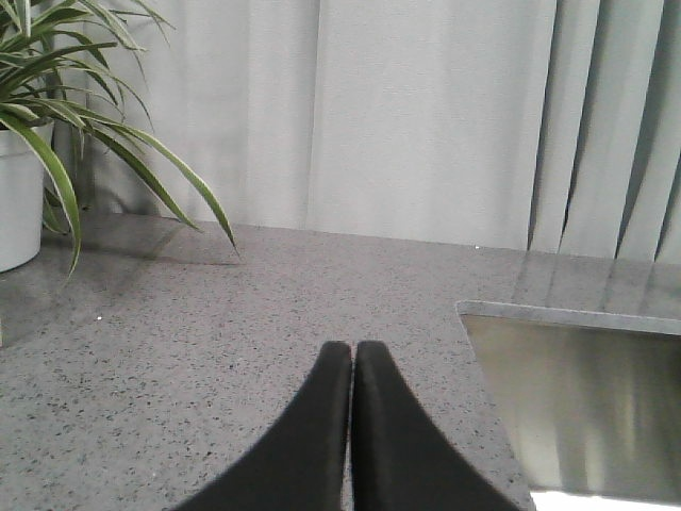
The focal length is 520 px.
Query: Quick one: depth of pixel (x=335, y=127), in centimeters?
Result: 62.3 centimeters
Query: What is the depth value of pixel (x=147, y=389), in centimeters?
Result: 33.7 centimeters
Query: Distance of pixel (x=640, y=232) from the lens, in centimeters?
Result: 63.8 centimeters
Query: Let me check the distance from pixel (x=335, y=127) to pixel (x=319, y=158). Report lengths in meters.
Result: 0.042 meters
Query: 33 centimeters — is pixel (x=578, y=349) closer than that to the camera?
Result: no
